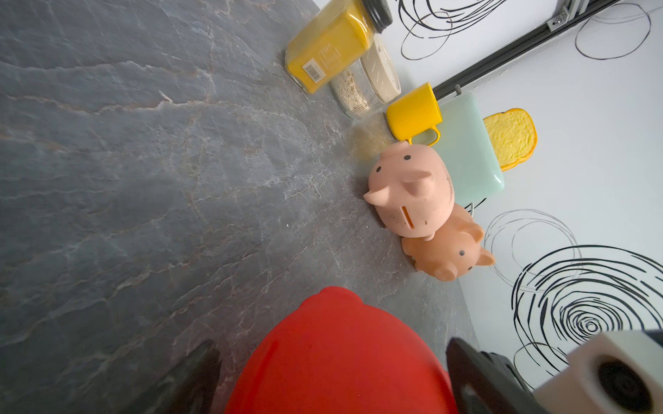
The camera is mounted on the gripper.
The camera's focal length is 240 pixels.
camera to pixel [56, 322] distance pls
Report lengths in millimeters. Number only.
82
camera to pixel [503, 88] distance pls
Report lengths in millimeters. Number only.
666
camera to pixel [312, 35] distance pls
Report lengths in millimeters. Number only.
227
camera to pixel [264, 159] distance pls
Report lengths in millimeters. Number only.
188
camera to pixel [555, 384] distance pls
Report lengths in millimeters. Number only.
140
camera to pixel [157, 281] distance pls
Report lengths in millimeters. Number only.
109
